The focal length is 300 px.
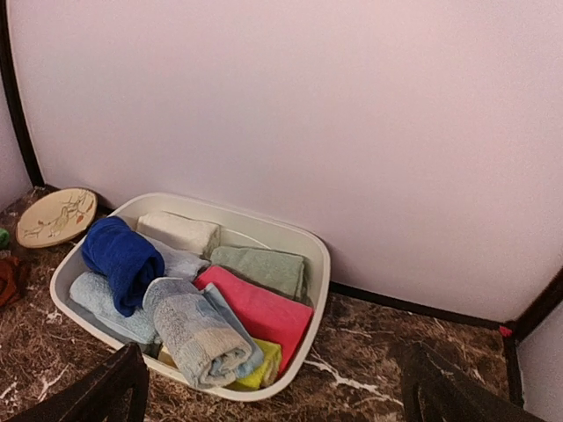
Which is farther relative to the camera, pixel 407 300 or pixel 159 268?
pixel 407 300

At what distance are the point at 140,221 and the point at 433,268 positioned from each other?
1.587 ft

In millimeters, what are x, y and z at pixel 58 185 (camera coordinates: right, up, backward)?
(-574, 69, -664)

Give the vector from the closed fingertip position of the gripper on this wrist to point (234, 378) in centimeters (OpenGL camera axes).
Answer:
(-3.8, -11.1, -16.9)

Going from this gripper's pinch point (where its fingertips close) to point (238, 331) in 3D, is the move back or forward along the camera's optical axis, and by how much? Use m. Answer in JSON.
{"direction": "forward", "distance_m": 0.219}

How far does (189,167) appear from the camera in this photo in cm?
47.3

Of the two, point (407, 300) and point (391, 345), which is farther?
point (407, 300)

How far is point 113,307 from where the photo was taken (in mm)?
330

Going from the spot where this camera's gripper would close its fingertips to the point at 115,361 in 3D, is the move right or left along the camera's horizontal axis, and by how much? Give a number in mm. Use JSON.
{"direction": "left", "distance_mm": 49}

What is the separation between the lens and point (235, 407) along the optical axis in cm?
30.7

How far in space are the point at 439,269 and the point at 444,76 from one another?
0.283 m

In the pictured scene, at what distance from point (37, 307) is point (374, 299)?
561 millimetres

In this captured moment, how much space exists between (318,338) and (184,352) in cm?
21.2

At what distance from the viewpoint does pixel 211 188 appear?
480mm

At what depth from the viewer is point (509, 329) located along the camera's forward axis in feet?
1.304

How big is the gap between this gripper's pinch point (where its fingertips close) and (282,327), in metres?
0.255

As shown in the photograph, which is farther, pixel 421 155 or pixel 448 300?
pixel 448 300

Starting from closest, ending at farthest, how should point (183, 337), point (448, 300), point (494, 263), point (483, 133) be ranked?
point (183, 337), point (483, 133), point (494, 263), point (448, 300)

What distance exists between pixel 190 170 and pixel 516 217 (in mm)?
501

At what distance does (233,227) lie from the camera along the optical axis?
1.600 ft

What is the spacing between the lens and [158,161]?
19.24 inches

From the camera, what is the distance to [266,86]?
0.358m

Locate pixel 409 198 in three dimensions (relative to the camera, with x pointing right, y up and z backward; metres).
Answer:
(0.180, 0.018, -0.372)

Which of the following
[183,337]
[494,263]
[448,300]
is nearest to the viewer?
[183,337]

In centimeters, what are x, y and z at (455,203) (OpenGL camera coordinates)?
(24.1, 1.1, -35.0)

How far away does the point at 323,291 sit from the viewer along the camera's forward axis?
365 millimetres

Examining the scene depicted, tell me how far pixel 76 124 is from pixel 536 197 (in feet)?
2.652
